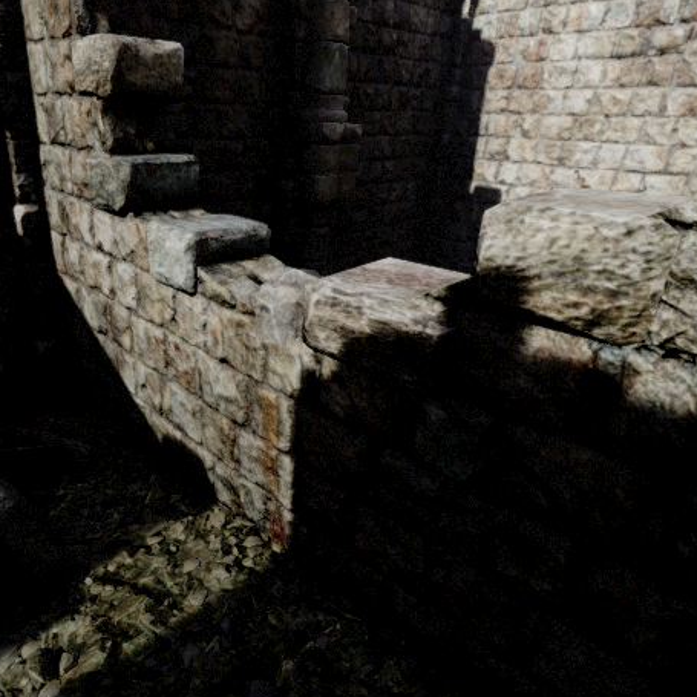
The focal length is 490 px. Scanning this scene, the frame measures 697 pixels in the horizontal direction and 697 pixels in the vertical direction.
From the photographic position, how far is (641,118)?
31.2 ft

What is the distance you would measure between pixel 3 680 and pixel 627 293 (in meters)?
3.87

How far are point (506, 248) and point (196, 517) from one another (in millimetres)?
3426

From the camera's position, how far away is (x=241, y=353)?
356 centimetres

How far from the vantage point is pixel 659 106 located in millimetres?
9308

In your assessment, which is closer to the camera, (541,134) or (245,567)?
(245,567)

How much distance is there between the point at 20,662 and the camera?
2.87 meters

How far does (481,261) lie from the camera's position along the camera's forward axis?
7.37 feet

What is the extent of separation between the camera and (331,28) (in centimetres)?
747

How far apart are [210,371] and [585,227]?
286 centimetres

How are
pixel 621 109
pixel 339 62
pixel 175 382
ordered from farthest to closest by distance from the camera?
pixel 621 109
pixel 339 62
pixel 175 382

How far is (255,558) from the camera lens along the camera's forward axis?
150 inches

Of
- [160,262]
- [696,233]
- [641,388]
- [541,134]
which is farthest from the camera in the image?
[541,134]

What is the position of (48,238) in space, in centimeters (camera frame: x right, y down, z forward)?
(-357, -130, 541)

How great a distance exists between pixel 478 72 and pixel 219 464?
1056 centimetres

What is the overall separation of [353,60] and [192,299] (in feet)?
23.3

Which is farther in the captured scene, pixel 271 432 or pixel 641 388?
pixel 271 432

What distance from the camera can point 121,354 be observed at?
193 inches

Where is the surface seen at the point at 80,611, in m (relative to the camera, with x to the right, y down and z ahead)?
(-1.86, 1.82, 3.23)

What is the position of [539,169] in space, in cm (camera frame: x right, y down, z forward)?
(394, -377, 1075)

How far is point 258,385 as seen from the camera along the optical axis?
3525 millimetres

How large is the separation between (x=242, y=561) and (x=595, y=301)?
122 inches

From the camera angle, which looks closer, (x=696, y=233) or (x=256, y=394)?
(x=696, y=233)
